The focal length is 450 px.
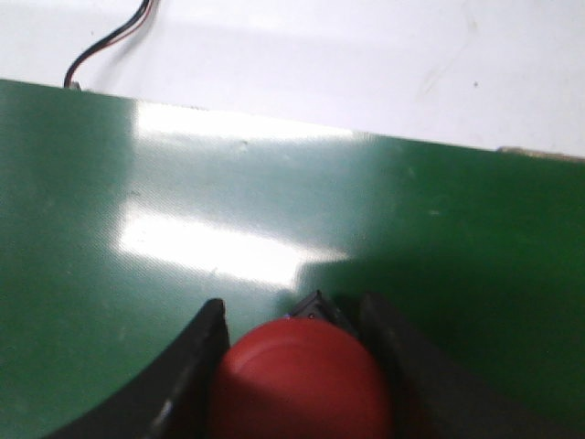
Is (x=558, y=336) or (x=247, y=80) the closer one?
(x=558, y=336)

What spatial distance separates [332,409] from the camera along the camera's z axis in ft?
0.277

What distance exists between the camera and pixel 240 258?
0.176 meters

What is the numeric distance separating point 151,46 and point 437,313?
22.2cm

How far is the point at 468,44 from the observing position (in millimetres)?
249

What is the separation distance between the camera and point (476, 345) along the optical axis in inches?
6.29

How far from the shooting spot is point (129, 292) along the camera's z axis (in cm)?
17.9

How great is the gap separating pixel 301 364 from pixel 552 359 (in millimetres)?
113

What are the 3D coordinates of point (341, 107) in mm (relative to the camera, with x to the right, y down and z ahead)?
(26, -58, 252)

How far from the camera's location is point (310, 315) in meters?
0.148

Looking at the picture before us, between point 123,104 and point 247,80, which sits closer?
point 123,104

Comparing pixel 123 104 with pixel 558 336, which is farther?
pixel 123 104

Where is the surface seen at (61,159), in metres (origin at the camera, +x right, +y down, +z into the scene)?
(-0.099, -0.021, 0.192)

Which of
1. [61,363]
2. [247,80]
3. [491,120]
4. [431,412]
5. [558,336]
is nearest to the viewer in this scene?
[431,412]

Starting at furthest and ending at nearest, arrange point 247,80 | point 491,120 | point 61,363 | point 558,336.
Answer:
point 247,80, point 491,120, point 61,363, point 558,336

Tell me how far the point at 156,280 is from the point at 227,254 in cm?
3.0

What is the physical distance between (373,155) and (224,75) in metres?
0.128

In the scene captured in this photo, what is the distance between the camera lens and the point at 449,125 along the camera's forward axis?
0.796 ft

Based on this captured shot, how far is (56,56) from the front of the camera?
27.9cm

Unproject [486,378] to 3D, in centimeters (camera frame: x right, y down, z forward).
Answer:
(6.7, 5.9, 15.8)

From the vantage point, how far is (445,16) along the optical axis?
253 millimetres

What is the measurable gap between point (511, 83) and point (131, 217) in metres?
0.205
